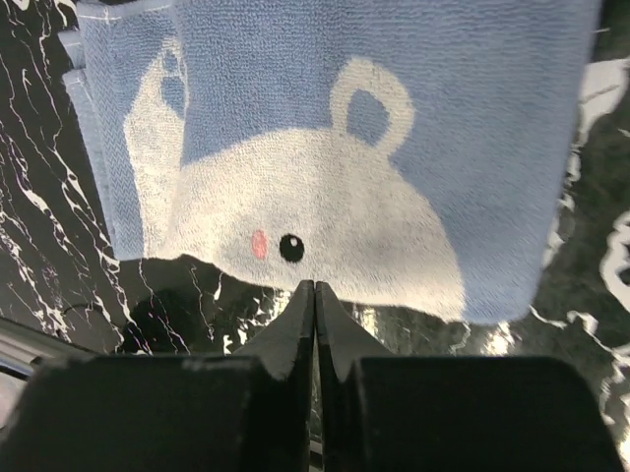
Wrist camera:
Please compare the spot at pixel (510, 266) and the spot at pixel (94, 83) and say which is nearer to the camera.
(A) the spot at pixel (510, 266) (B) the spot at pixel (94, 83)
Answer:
A
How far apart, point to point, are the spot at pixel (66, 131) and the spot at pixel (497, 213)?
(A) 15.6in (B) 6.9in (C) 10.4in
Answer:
C
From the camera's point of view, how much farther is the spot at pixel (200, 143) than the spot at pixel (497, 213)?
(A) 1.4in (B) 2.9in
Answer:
A
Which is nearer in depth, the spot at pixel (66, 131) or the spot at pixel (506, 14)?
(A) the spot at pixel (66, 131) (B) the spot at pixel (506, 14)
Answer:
B
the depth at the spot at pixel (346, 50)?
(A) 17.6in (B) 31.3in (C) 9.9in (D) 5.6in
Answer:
D
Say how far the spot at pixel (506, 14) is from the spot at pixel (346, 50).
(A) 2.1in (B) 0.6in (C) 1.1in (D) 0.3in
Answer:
A
